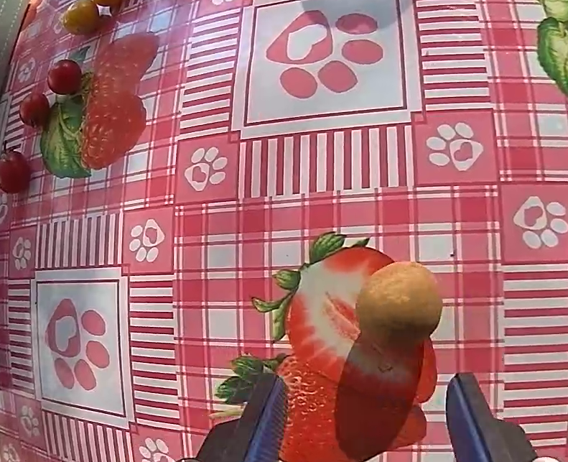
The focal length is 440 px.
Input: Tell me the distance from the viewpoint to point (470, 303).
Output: 13.8 cm.
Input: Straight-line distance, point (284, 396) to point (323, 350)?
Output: 4.5 cm.
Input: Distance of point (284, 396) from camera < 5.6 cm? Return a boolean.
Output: False
